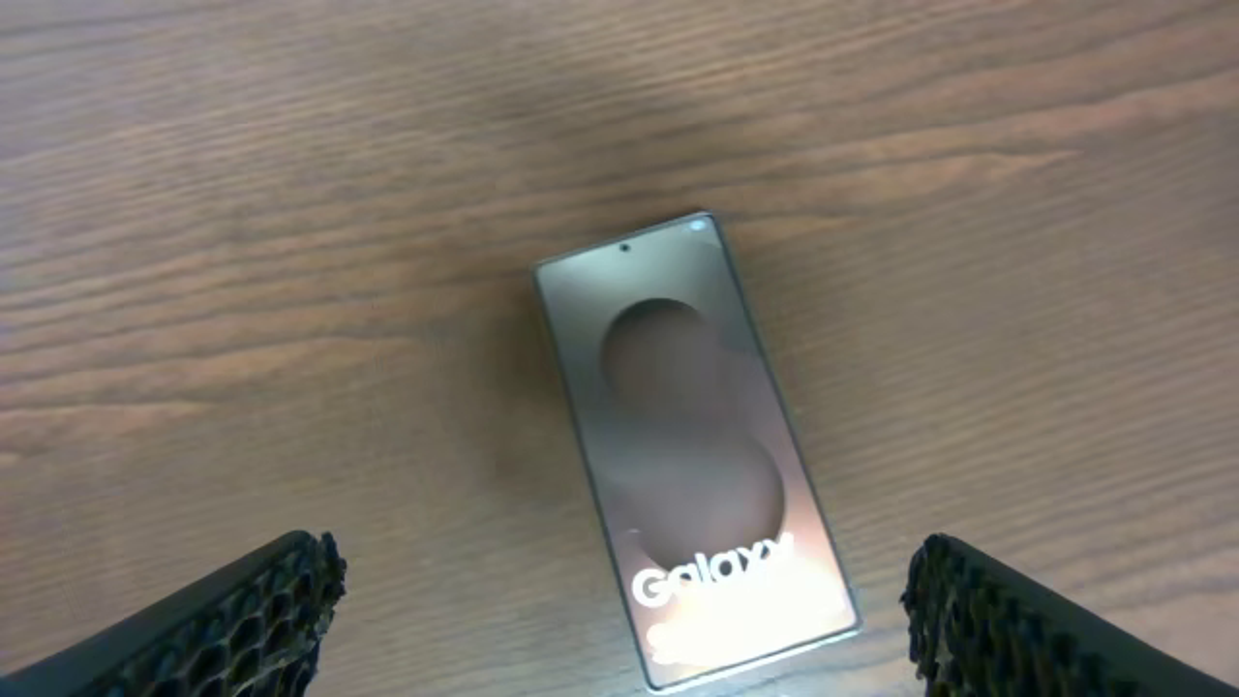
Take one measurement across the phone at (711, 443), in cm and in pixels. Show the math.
Actual size ≈ 7.6 cm
Edge pixels: (591, 482), (786, 419)
Size in pixels = sqrt((786 - 591)^2 + (482 - 419)^2) = 205 px
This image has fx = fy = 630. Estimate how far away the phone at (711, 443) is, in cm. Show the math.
Distance = focal length * actual size / size in pixels = 630 * 7.6 / 205 = 23.4 cm
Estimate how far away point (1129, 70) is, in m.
0.276
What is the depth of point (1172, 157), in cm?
26.4
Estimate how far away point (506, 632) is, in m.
0.221
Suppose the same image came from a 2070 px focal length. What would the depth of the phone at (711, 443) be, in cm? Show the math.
Distance = focal length * actual size / size in pixels = 2070 * 7.6 / 205 = 76.7 cm
